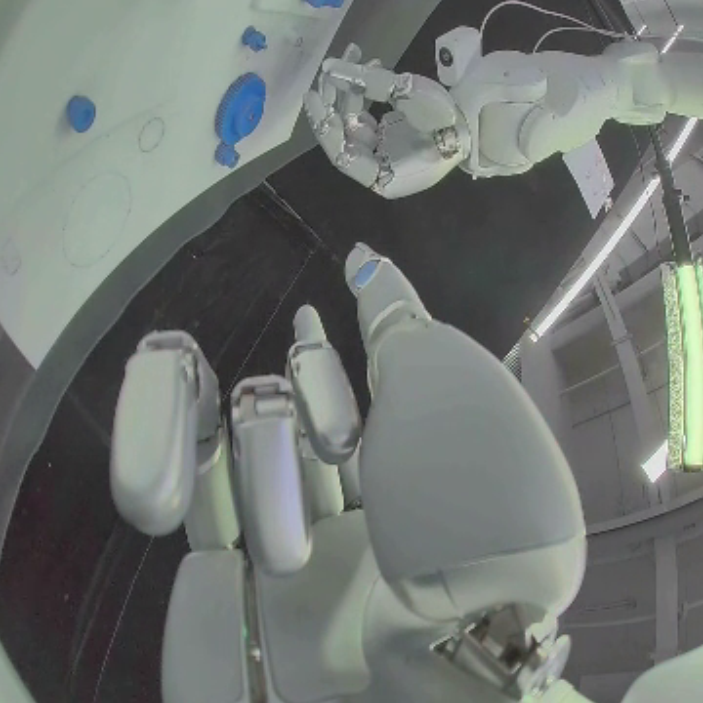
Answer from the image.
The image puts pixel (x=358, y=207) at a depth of 95.9 cm.
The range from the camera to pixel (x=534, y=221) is 90.8 cm.
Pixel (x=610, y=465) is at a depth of 171.0 cm.
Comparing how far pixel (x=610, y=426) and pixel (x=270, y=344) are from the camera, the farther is pixel (x=610, y=426).
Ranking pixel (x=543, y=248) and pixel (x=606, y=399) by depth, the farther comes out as pixel (x=606, y=399).
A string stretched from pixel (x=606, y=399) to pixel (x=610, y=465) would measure 56.9 cm.
